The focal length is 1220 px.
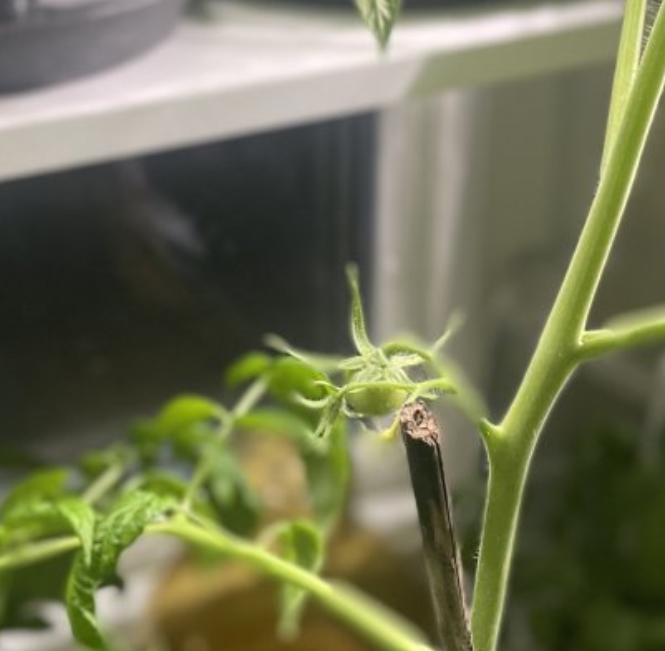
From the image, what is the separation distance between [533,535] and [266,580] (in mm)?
212

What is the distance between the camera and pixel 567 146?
755mm

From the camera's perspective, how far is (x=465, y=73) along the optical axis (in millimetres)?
652

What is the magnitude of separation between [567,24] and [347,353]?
0.78 feet

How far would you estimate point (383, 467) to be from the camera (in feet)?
3.18

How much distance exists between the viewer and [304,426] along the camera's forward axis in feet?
1.64

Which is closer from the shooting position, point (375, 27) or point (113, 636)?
point (375, 27)

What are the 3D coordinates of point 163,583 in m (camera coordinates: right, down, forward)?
(-0.13, 0.20, 0.95)

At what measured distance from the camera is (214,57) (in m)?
0.62

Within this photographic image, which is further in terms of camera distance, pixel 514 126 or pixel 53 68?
pixel 514 126

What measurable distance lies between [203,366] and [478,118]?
23 cm

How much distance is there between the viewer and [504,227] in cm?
81

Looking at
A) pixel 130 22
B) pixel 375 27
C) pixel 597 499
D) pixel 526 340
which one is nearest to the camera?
pixel 375 27

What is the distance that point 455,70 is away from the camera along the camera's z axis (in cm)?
65

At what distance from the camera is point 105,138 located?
57 centimetres

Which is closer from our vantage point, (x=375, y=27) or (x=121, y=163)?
(x=375, y=27)

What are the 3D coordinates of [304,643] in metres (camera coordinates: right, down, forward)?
(-0.02, 0.26, 0.98)

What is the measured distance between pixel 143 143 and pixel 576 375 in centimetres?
48

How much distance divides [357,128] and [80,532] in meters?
0.41

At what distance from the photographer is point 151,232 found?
0.71 meters

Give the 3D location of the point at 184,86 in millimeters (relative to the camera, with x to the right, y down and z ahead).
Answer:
(-70, -113, 588)

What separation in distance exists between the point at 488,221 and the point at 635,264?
0.14 metres

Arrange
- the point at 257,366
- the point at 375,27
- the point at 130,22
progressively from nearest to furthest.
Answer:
the point at 375,27
the point at 257,366
the point at 130,22
